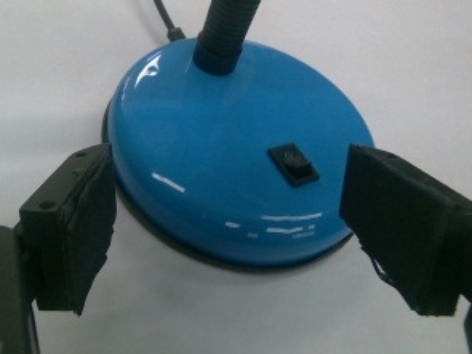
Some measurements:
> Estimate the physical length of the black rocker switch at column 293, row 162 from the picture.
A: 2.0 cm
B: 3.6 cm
A: 2.0 cm
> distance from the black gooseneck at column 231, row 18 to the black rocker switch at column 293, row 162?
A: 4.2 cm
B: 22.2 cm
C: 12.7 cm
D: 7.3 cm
D: 7.3 cm
